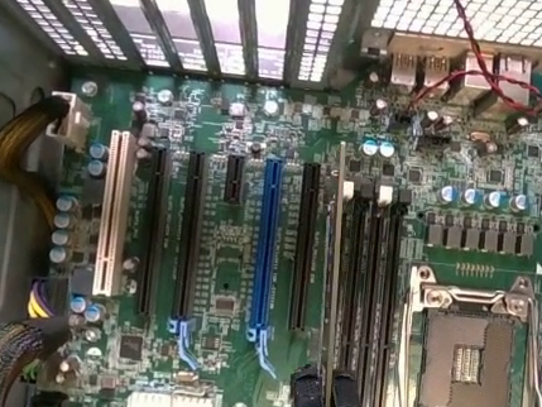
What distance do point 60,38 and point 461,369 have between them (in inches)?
10.55

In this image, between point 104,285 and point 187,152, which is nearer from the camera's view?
point 104,285

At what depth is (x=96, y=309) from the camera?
25.7 cm

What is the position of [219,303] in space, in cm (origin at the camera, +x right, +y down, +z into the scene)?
(-2.8, 5.4, 26.6)

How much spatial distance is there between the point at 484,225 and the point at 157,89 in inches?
7.71

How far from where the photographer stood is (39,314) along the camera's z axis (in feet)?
0.745

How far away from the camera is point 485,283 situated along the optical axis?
0.881ft

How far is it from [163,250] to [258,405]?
9.8 cm

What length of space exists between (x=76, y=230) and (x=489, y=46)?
0.764 feet

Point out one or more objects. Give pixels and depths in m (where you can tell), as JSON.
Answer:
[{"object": "empty processor socket", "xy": [468, 358], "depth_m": 0.261}, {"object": "ram", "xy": [334, 268]}]

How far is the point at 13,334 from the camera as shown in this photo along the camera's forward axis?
189mm

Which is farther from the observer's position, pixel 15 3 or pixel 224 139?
pixel 224 139

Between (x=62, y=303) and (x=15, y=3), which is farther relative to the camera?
(x=62, y=303)

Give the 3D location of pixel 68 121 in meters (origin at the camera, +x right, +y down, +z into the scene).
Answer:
(-0.100, -0.040, 0.252)

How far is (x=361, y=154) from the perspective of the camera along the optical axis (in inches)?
10.92

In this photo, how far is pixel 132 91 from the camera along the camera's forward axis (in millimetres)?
281

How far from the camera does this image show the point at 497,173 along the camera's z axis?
277 millimetres

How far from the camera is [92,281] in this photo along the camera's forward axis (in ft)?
0.856
